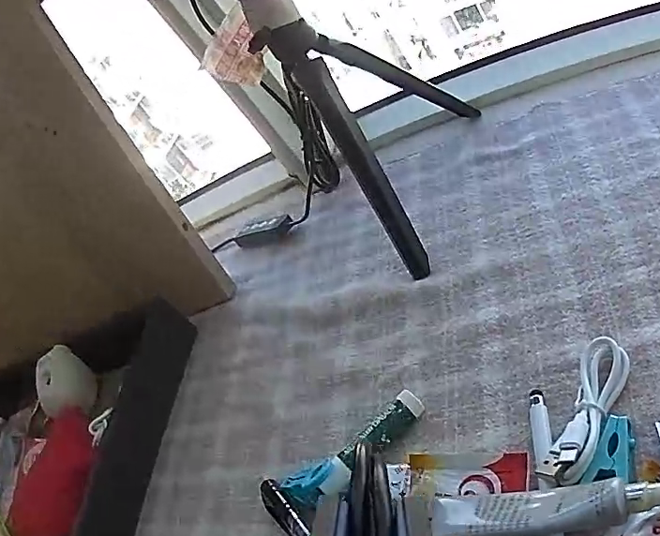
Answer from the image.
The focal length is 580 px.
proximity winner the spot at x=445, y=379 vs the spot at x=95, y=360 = spot at x=445, y=379
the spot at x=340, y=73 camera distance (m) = 0.525
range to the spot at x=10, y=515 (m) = 0.407
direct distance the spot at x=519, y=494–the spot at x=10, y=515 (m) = 0.419
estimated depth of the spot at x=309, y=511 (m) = 0.286
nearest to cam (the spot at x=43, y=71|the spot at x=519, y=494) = spot at x=519, y=494
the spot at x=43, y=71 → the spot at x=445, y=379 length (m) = 0.385
